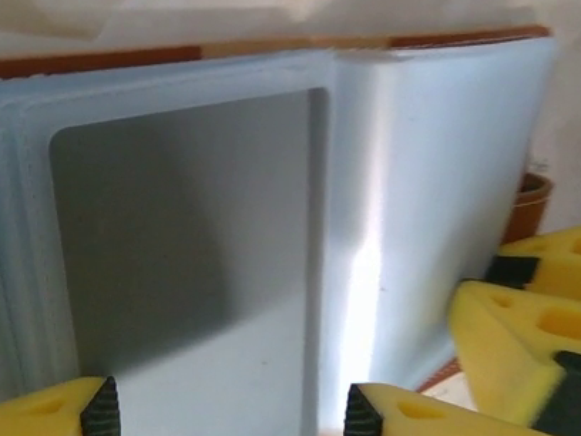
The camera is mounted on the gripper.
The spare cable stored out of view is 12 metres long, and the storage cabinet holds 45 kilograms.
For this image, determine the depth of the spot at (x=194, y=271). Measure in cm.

10.0cm

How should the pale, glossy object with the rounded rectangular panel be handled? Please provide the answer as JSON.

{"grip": "hold gently by the edges", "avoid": "scratching or bending the glossy surface"}

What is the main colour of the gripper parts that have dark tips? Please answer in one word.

Yellow

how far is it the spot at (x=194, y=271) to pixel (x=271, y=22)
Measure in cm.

5.0cm

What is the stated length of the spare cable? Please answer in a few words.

12 metres

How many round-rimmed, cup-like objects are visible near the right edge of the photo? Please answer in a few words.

One

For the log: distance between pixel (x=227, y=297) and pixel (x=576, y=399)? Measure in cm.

7.3cm

